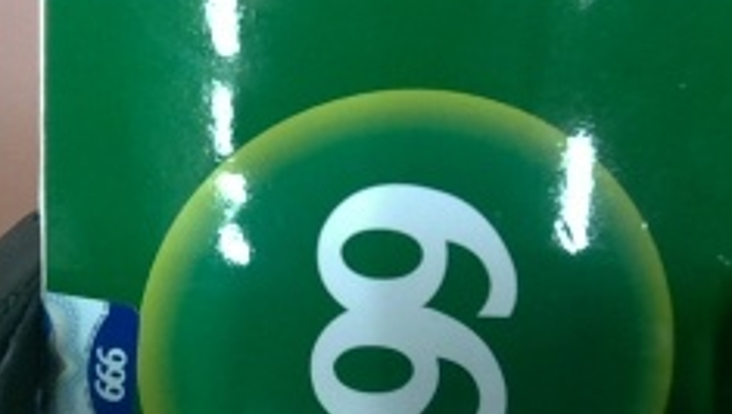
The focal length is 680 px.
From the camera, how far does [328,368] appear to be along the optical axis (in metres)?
0.073

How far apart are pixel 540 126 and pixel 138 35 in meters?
0.042

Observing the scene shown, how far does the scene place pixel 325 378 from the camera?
0.073 metres

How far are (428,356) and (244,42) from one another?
38mm

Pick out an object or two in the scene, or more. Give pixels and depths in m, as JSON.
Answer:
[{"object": "carton", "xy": [409, 269], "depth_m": 0.071}]

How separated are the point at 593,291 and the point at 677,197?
1.3 cm

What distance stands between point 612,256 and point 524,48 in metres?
0.024

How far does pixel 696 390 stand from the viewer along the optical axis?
80 mm

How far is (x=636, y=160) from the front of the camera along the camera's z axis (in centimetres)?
7.3

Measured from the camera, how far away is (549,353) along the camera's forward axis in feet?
0.244

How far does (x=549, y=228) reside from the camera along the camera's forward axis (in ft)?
0.237

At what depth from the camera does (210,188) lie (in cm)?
6.9

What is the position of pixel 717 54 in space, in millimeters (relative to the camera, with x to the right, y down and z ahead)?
(36, -16, 72)

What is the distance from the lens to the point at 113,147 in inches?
2.69

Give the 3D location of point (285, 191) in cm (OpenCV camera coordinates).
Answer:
(-0.8, -0.2, 6.9)
